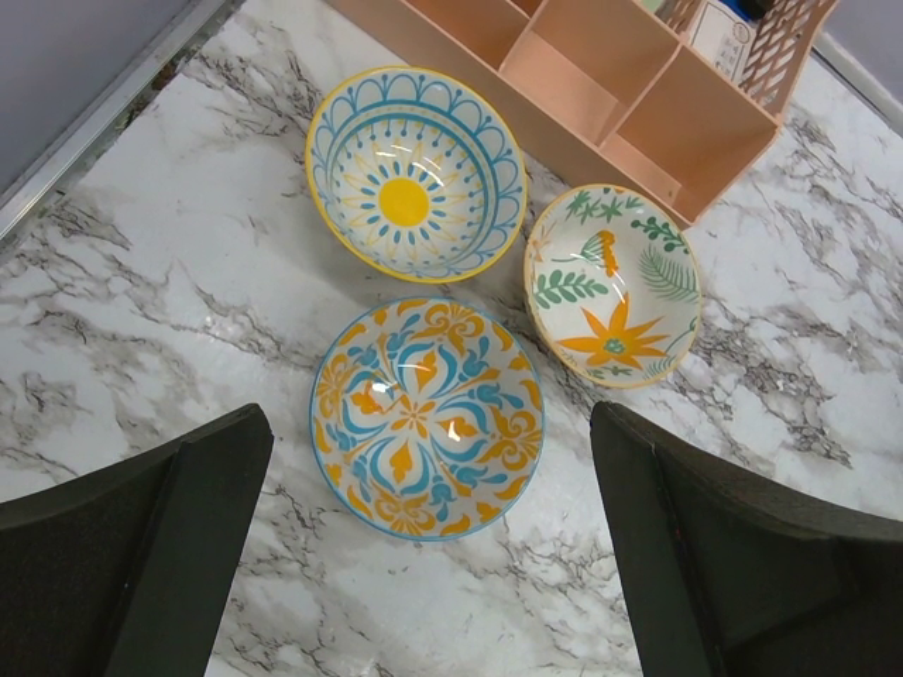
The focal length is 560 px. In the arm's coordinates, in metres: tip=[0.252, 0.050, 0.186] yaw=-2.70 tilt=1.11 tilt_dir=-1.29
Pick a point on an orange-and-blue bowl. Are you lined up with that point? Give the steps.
Orange-and-blue bowl: at (428, 418)
Where the gripper would land if it went straight down: (350, 438)
Gap right in the picture ≈ 0.045 m
Gap up in the picture ≈ 0.013 m
Picture right, in the arm's axes = (cos(yaw), sin(yaw)) = (cos(-2.70), sin(-2.70)) = (-0.904, -0.427)
Picture up, in the arm's axes = (-sin(yaw), cos(yaw)) = (0.427, -0.904)
Move = gap right × picture right + gap up × picture up = 0.045 × (-0.904, -0.427) + 0.013 × (0.427, -0.904) = (-0.035, -0.031) m
New position = tip + move = (0.252, 0.050) + (-0.035, -0.031) = (0.217, 0.019) m
Length of the move = √((-0.035)² + (-0.031)²) = 0.047 m
Lined up (within 0.02 m)? 0.047 ≥ 0.02, so no
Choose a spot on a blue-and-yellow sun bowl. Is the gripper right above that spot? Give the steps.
Blue-and-yellow sun bowl: at (407, 172)
Where the gripper would land if it went straight down: (350, 438)
Gap right in the picture ≈ 0.028 m
Gap up in the picture ≈ 0.160 m
Picture right, in the arm's axes = (cos(yaw), sin(yaw)) = (cos(-2.70), sin(-2.70)) = (-0.904, -0.427)
Picture up, in the arm's axes = (-sin(yaw), cos(yaw)) = (0.427, -0.904)
Move = gap right × picture right + gap up × picture up = 0.028 × (-0.904, -0.427) + 0.160 × (0.427, -0.904) = (0.043, -0.157) m
New position = tip + move = (0.252, 0.050) + (0.043, -0.157) = (0.295, -0.107) m
Length of the move = √(0.043² + (-0.157)²) = 0.163 m
Lined up (within 0.02 m)? 0.163 ≥ 0.02, so no
